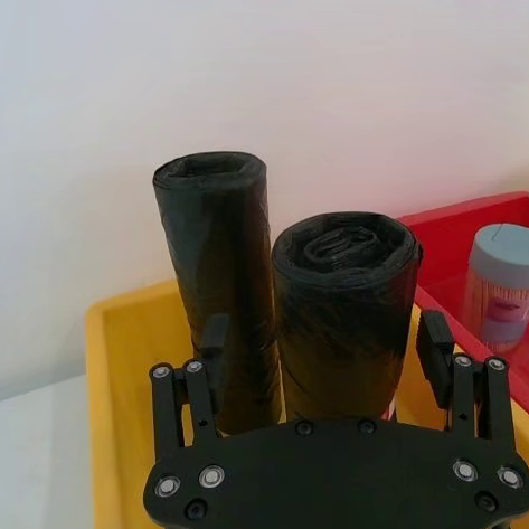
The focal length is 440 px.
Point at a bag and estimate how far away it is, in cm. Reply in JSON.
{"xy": [346, 295], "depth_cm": 12.6}
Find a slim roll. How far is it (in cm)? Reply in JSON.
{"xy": [210, 252], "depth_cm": 19.3}
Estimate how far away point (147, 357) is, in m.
0.29
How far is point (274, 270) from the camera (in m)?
0.14
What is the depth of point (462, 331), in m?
0.24
